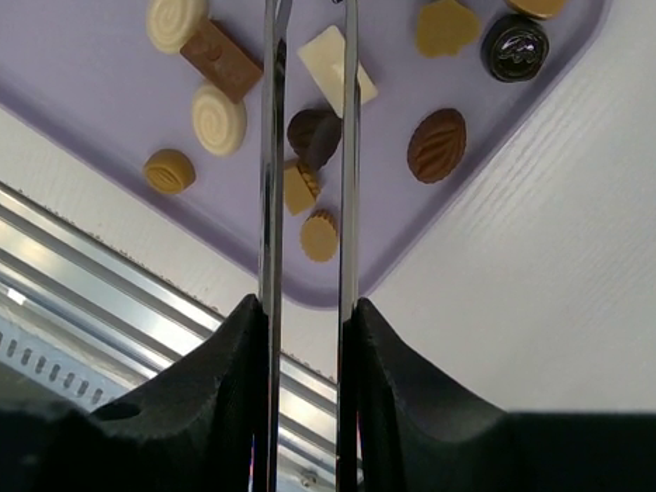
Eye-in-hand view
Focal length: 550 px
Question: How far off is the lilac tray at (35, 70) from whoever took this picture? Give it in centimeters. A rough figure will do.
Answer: About 28 cm from the camera.

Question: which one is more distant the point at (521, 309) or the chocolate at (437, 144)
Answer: I think the point at (521, 309).

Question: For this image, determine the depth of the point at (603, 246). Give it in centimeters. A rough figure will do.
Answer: 28 cm, roughly.

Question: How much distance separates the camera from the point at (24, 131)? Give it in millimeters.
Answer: Its depth is about 297 mm.

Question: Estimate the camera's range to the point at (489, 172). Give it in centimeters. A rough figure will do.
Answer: Around 27 cm.

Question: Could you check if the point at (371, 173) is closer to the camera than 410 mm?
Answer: yes

